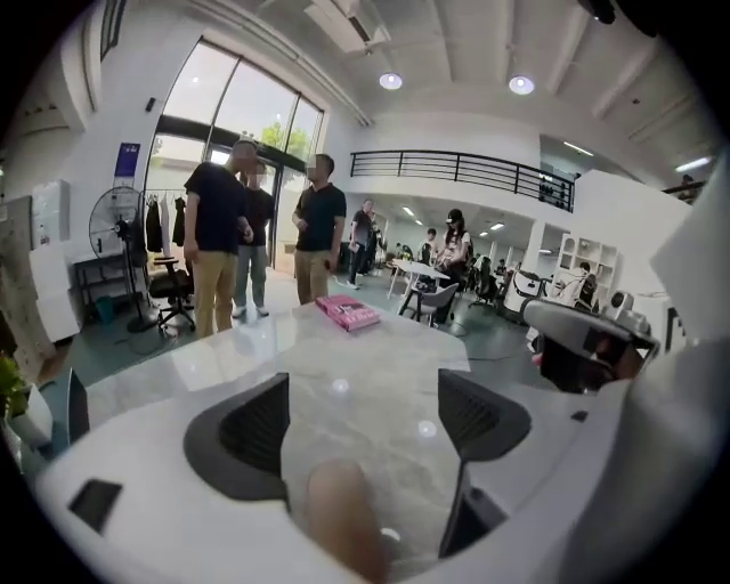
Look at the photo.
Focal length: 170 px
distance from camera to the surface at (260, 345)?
About 40.7 cm.
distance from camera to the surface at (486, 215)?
About 391.1 cm.
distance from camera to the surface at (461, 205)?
About 385.4 cm.
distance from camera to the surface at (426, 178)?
About 378.3 cm.
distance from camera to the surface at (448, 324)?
About 266.9 cm.
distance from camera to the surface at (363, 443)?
About 23.1 cm.
